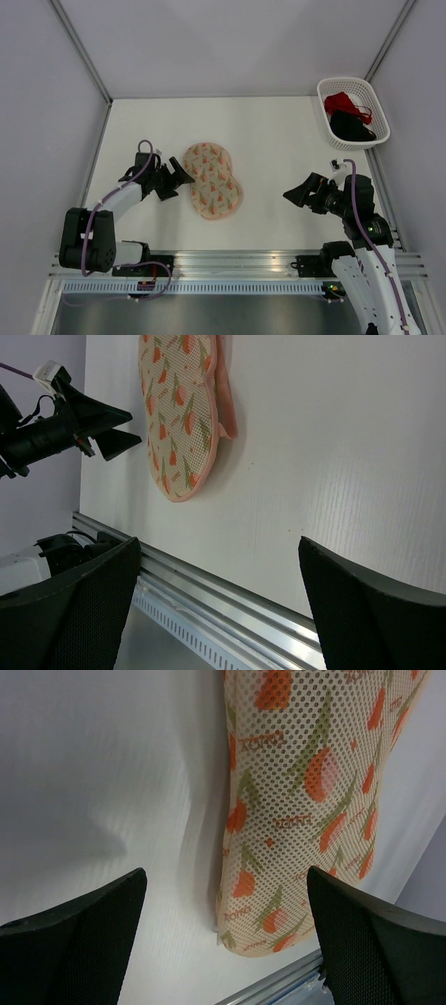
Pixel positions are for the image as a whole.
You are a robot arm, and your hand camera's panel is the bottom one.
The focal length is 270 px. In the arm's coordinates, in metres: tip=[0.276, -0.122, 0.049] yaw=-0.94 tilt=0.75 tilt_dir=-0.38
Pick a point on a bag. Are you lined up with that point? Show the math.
Bag: pixel (307, 788)
Where the gripper would land, going straight down: (183, 841)
Offset right in the image ≈ 0.052 m
Offset up in the image ≈ 0.039 m
Image right, in the arm's axes = (cos(yaw), sin(yaw)) = (cos(-0.94), sin(-0.94)) = (0.590, -0.808)
Image up, in the arm's axes = (-sin(yaw), cos(yaw)) = (0.808, 0.590)
Move = offset right × image right + offset up × image up = 0.052 × (0.590, -0.808) + 0.039 × (0.808, 0.590) = (0.062, -0.019) m
Target = tip + move = (0.276, -0.122) + (0.062, -0.019) = (0.338, -0.141) m
Length of the move = √(0.062² + (-0.019)²) = 0.065 m
Lined up (within 0.02 m)? 0.065 ≥ 0.02, so no
